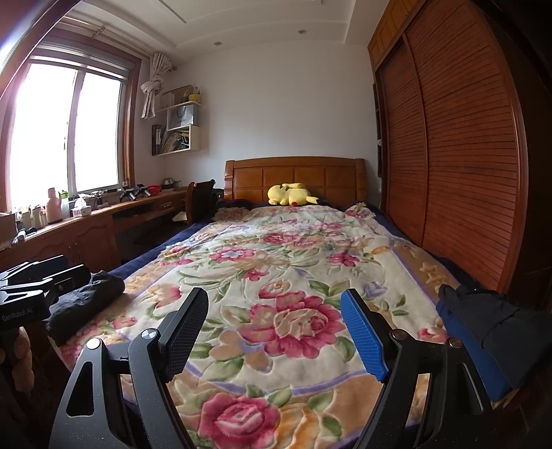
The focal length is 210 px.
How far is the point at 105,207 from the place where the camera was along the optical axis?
127.7cm

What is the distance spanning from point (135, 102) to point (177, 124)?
56.1cm

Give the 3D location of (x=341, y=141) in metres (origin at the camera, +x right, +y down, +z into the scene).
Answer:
(0.657, -0.906, 1.906)

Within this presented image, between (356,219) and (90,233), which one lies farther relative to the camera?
(356,219)

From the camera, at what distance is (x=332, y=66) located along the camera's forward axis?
1714 mm

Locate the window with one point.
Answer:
[62,131]

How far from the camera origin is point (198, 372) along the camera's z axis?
1.010 feet

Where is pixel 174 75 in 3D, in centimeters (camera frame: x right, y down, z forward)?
(-124.4, -196.4, 190.4)

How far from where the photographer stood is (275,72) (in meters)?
1.818

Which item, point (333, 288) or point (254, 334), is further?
point (333, 288)

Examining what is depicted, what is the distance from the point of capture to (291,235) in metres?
1.240

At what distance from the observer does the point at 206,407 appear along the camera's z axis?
0.228 meters

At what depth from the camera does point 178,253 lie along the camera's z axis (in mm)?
985

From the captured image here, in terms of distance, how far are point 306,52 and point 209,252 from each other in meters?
2.299

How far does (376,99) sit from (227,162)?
166.0 centimetres

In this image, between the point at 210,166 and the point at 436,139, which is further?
the point at 210,166

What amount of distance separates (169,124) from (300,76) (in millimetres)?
1489

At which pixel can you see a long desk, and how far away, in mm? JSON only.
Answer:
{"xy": [104, 221], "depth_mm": 1076}

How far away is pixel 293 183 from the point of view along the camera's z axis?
1999mm
